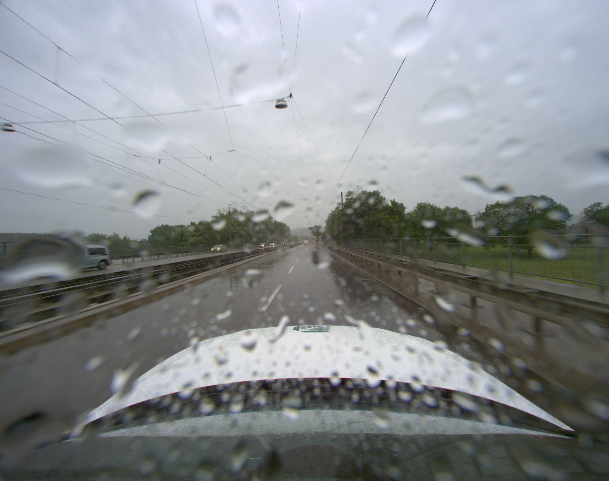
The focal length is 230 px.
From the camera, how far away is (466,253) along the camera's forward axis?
32.4 feet

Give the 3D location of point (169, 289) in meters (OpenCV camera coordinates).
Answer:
(-4.48, 1.62, 7.35)

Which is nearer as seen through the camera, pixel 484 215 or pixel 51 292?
pixel 51 292

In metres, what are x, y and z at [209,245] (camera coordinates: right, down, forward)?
(-25.67, 1.53, 58.79)

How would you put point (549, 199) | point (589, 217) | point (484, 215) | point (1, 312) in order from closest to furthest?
point (1, 312)
point (549, 199)
point (484, 215)
point (589, 217)

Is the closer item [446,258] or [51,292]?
[51,292]

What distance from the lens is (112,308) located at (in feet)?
17.2

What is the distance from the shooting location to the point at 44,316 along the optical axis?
4693 millimetres

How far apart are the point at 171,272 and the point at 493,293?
12.7 meters

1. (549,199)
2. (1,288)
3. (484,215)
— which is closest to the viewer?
(1,288)

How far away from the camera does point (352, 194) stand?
42.2 metres

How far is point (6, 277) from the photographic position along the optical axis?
13.7 m

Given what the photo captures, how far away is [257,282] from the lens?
8.36m

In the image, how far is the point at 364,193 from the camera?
139ft

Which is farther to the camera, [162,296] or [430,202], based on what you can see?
[430,202]

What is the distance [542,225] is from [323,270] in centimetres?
6176

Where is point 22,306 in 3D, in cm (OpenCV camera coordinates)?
(-698, 161, 555)

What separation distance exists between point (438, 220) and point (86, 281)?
218 ft

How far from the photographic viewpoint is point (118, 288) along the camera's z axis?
7951mm

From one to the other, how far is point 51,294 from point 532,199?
75.3 m

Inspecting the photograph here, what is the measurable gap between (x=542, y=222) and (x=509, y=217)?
6174mm

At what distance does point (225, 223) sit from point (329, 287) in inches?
2825

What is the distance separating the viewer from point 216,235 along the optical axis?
5994 cm
